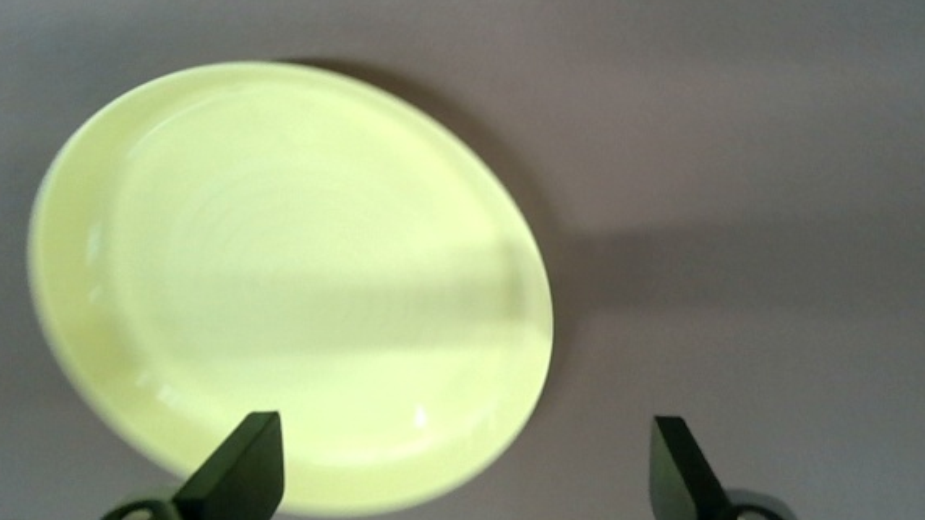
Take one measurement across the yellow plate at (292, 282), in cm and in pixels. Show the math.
Physical size ≈ 18.5 cm
Edges: (35, 203), (548, 369)
Apparent size = √((548 − 35)² + (369 − 203)²) = 539 px
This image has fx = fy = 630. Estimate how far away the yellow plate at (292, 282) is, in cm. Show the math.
Distance from the camera = focal length × physical size / apparent size = 630 × 18.5 / 539 = 21.6 cm
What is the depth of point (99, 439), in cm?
27.2
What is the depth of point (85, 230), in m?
0.220
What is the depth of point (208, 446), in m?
0.258
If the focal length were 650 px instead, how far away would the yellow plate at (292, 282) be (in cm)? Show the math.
Distance from the camera = focal length × physical size / apparent size = 650 × 18.5 / 539 = 22.3 cm
